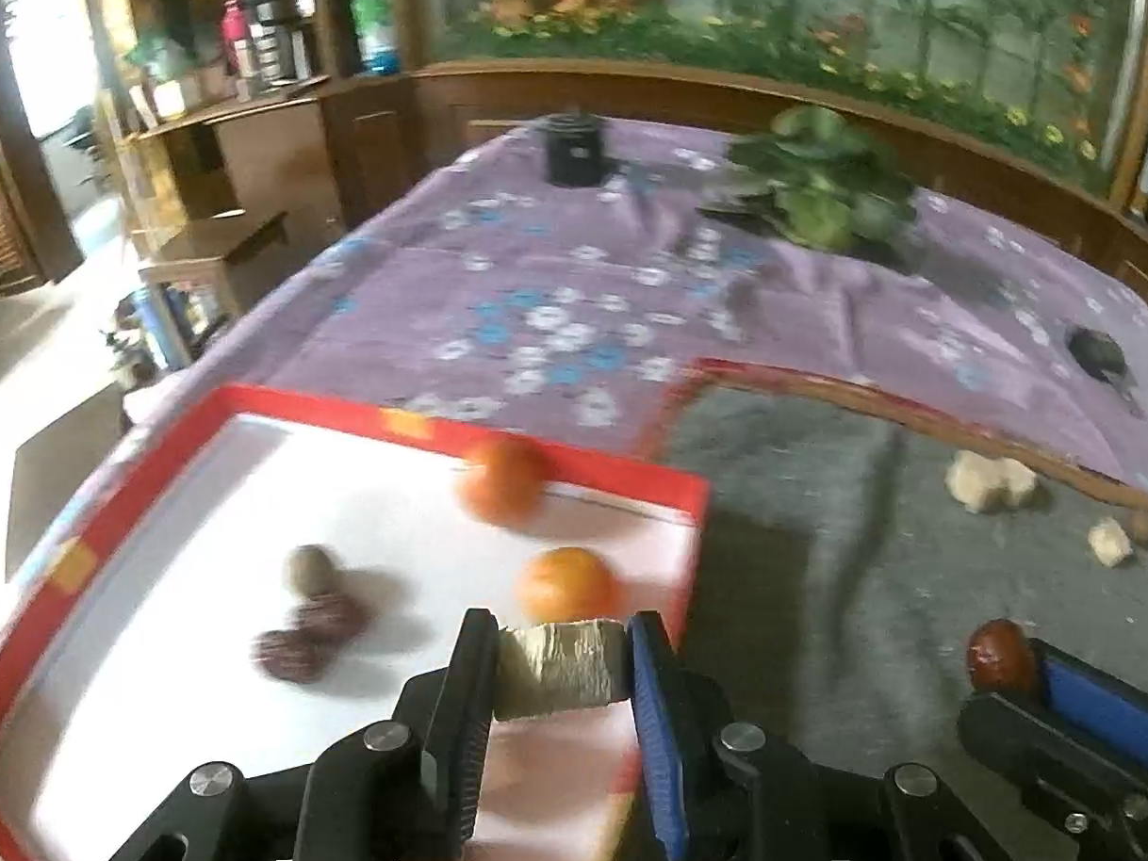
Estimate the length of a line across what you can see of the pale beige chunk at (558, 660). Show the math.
True span ≈ 1.7 cm
Opposite edges: (553, 623), (565, 711)
Apparent span = √((565 - 553)² + (711 - 623)²) = 89 px
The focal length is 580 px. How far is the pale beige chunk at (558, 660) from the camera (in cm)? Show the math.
Distance from the camera = focal length × true span / apparent span = 580 × 1.7 / 89 = 11.1 cm
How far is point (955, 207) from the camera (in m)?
0.506
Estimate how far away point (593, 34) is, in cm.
102.7
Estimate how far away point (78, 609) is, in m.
0.205
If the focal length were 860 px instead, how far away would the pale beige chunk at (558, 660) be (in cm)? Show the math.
Distance from the camera = focal length × true span / apparent span = 860 × 1.7 / 89 = 16.4 cm
